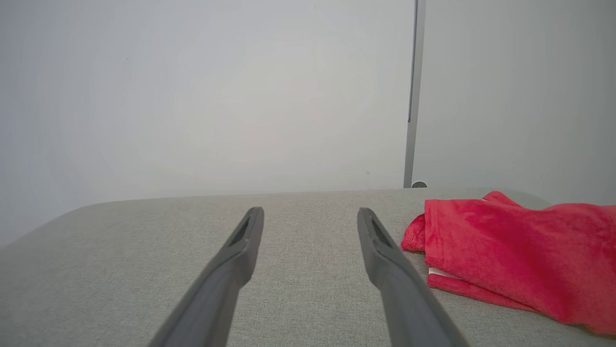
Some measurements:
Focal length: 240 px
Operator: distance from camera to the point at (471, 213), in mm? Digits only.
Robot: 285
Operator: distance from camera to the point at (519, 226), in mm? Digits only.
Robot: 241
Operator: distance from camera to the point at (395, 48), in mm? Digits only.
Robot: 556
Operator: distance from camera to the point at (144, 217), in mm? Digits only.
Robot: 462
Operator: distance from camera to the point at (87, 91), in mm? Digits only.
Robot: 565
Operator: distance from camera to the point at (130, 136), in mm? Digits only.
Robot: 619
